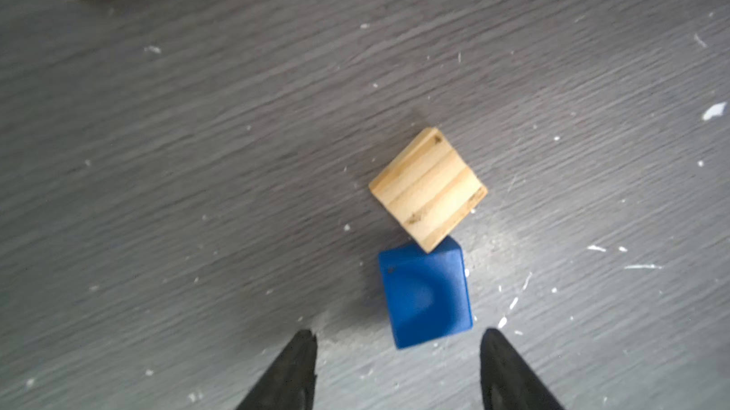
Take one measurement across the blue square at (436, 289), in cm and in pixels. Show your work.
Actual size ~ 2.9 cm
Opposite edges: (386, 299), (466, 284)
Size in the image = sqrt((466 - 386)**2 + (299 - 284)**2) = 81 px
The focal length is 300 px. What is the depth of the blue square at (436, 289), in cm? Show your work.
Depth = focal length * actual size / size in the image = 300 * 2.9 / 81 = 10.7 cm
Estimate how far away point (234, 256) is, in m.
0.108
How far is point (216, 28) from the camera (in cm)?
10.0
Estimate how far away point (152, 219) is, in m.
0.103
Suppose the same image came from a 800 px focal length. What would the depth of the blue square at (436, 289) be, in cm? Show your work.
Depth = focal length * actual size / size in the image = 800 * 2.9 / 81 = 28.6 cm
